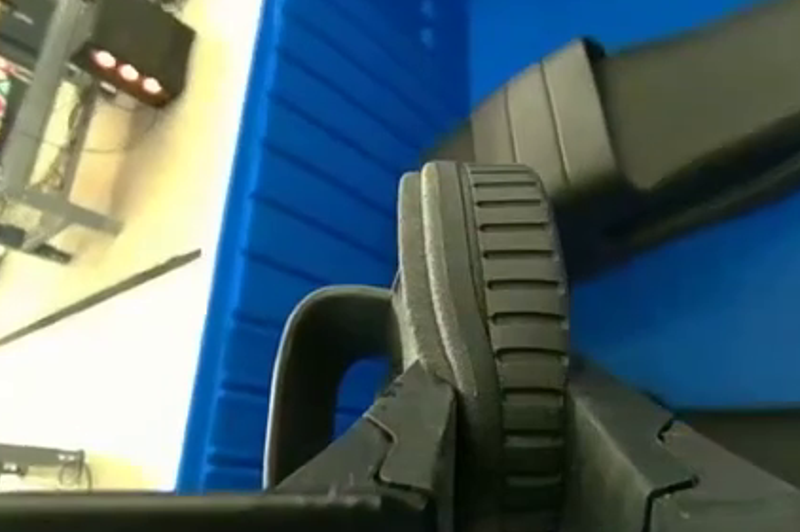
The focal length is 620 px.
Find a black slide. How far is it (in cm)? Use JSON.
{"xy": [673, 129], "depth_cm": 30.2}
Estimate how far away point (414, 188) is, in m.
0.109
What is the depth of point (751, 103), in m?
0.290
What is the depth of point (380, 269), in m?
0.368
